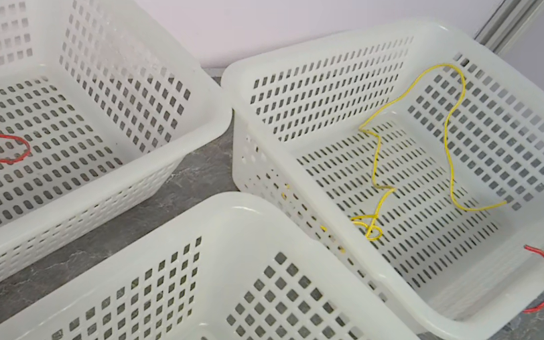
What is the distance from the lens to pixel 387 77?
58.6 centimetres

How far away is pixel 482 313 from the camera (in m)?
0.318

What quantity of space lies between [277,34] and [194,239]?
411 millimetres

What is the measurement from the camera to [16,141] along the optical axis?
378 mm

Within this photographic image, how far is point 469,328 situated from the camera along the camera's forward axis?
30.4 cm

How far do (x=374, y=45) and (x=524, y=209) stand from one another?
23.4 centimetres

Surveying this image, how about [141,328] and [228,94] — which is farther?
[228,94]

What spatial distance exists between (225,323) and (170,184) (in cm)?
14.7

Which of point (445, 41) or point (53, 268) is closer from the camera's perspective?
point (53, 268)

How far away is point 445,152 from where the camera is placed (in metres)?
0.603

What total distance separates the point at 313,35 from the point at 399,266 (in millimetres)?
331

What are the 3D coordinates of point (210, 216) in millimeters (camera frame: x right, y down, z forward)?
(-39, 28, 280)

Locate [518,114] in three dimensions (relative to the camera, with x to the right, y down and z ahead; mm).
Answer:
(250, -49, 563)

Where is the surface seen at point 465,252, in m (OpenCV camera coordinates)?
(0.189, 0.083, 0.512)

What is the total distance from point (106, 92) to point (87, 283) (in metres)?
0.250

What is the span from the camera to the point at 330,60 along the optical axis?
486mm

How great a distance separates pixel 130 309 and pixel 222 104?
167mm

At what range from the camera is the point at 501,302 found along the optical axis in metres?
0.329

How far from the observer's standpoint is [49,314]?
0.198 metres

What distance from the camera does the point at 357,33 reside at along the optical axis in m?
0.508

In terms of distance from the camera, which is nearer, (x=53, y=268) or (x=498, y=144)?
(x=53, y=268)

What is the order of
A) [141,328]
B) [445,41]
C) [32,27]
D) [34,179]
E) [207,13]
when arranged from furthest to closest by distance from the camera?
[445,41] > [207,13] > [32,27] > [34,179] > [141,328]

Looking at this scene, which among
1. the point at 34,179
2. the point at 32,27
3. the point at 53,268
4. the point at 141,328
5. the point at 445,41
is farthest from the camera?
the point at 445,41
